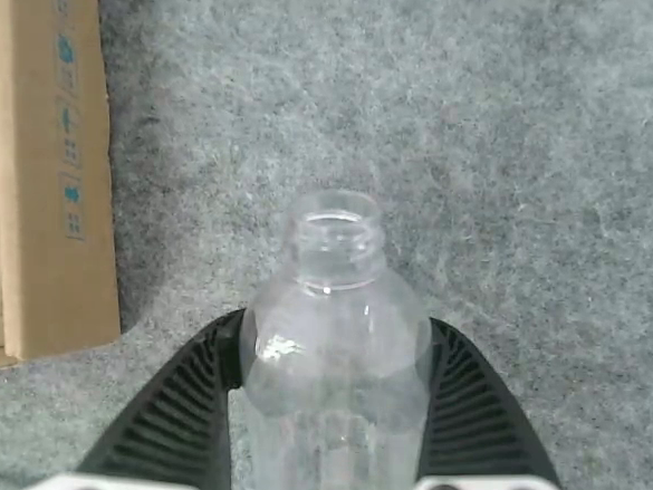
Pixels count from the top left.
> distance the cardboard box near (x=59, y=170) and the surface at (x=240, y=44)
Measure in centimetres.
Measured in 3D, the distance from the cardboard box near (x=59, y=170) to the surface at (x=240, y=44) is 8.5 centimetres.
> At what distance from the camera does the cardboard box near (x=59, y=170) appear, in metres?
The depth of the cardboard box near (x=59, y=170) is 0.155 metres.
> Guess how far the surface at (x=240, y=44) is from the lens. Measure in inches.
The z-distance from the camera to the surface at (x=240, y=44) is 7.8 inches.
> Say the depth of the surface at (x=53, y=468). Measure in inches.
The camera sees the surface at (x=53, y=468) at a depth of 7.3 inches.
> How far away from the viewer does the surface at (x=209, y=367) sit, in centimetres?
The estimated depth of the surface at (x=209, y=367) from the camera is 11.1 centimetres.
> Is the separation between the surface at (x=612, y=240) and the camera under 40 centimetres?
yep
